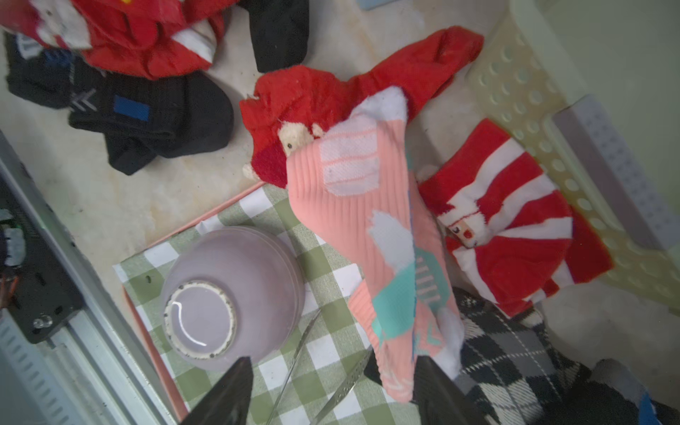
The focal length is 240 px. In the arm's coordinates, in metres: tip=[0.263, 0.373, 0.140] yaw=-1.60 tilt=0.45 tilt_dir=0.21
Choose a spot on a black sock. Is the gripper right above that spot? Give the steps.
Black sock: at (279, 18)
Spot straight below the gripper: (351, 289)
Error right in the picture ≈ -0.055 m
Error up in the picture ≈ 0.193 m
Picture right, in the arm's axes = (cos(yaw), sin(yaw)) = (cos(-1.60), sin(-1.60)) = (-0.029, -1.000)
Picture up, in the arm's axes = (-sin(yaw), cos(yaw)) = (1.000, -0.029)
Move = error right × picture right + error up × picture up = -0.055 × (-0.029, -1.000) + 0.193 × (1.000, -0.029) = (0.195, 0.049) m
Goal = tip + move = (0.263, 0.373) + (0.195, 0.049) = (0.458, 0.422) m
Length of the move = √(0.195² + 0.049²) = 0.201 m
Lined up (within 0.02 m)? 0.201 ≥ 0.02, so no
